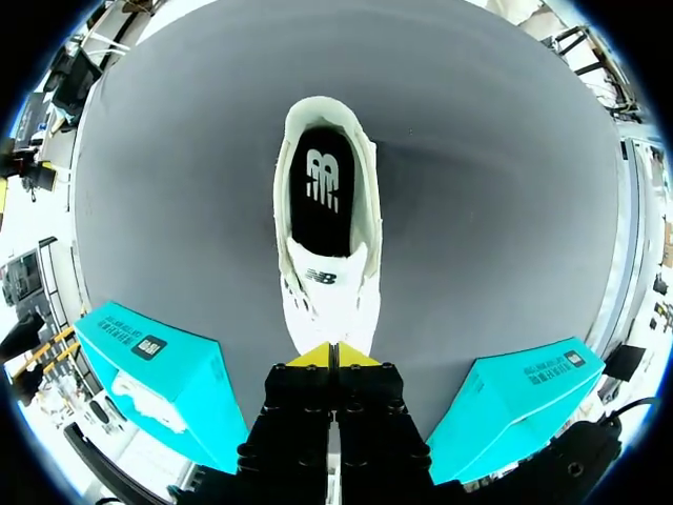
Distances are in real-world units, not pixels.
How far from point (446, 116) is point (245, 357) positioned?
1.455ft

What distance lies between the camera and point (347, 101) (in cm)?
21.1

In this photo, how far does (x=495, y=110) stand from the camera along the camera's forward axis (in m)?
0.192

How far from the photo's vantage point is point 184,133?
22.7cm

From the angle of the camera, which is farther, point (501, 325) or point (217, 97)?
point (501, 325)

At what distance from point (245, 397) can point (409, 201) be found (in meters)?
0.428

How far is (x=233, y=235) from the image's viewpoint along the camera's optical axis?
0.260 m

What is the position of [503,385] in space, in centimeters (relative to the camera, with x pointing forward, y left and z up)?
(21.7, -25.0, -19.0)

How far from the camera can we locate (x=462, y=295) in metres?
0.260

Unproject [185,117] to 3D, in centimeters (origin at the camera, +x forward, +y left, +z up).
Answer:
(22.1, 21.8, 20.5)

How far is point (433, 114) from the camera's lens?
20.6cm

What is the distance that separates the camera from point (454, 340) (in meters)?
0.278

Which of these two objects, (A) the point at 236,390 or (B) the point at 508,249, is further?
(A) the point at 236,390

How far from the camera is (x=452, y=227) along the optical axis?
0.240m

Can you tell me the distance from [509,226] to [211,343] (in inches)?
18.62

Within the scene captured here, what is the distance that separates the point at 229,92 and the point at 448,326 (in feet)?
1.449

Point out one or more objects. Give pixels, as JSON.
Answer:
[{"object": "white shoe", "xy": [327, 225]}, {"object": "black insole", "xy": [323, 201]}]

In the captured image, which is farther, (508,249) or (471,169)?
(508,249)
